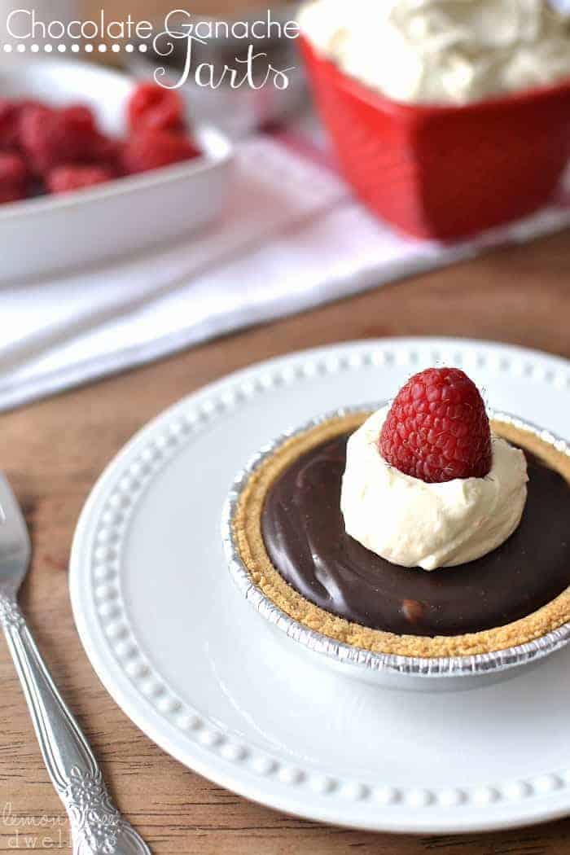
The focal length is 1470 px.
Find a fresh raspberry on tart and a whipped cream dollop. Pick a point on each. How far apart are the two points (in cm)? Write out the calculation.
Fresh raspberry on tart: at (437, 428), depth ≈ 29.7 cm
Whipped cream dollop: at (429, 507), depth ≈ 29.4 cm
Offset across the image ≈ 1.6 cm
Depth offset = 29.7 − 29.4 = 0.3 cm
Total distance = √(offset across the image² + depth offset²) = √(1.6² + 0.3²) = 1.6 cm
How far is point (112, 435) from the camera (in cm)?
38.2
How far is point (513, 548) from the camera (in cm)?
30.1
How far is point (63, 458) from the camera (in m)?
0.37
